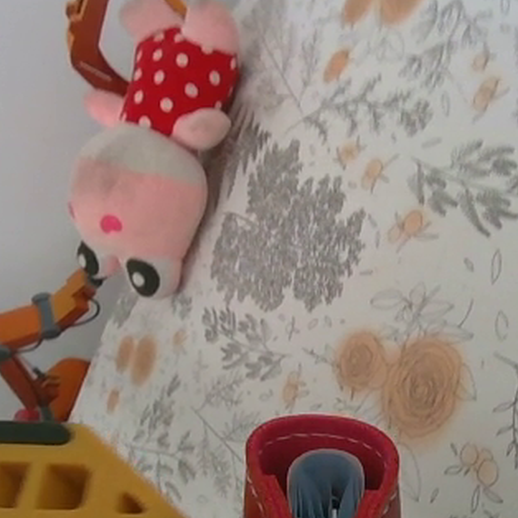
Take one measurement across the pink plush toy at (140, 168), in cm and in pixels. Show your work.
Physical size ≈ 19.4 cm
Edge pixels: (108, 275), (191, 5)
Apparent size = √((191 - 108)² + (275 - 5)²) = 282 px
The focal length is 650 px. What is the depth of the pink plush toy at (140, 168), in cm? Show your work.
Distance = focal length · physical size / apparent size = 650 · 19.4 / 282 = 44.7 cm
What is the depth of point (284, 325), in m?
0.356
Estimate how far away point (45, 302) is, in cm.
62.0
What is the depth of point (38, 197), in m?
0.583
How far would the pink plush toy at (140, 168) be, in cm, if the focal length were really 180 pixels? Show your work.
Distance = focal length · physical size / apparent size = 180 · 19.4 / 282 = 12.4 cm
